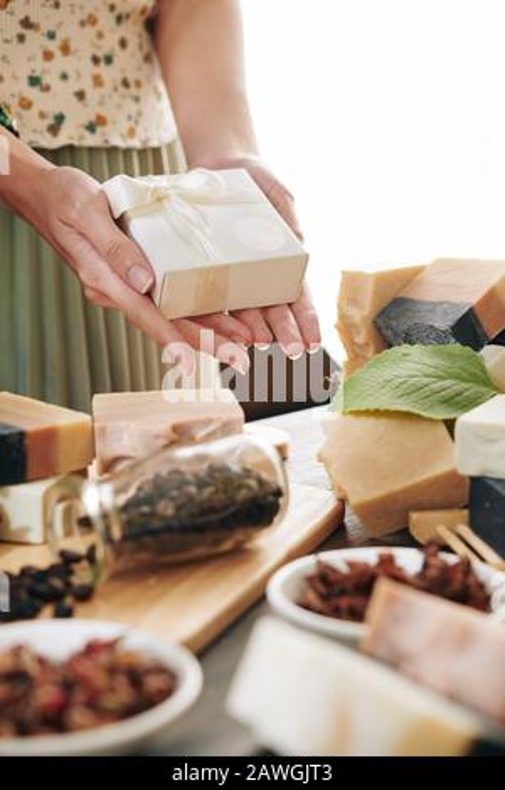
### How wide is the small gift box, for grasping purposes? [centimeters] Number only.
8.4

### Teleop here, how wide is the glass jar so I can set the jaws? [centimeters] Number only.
4.6

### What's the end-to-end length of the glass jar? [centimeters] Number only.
10.2

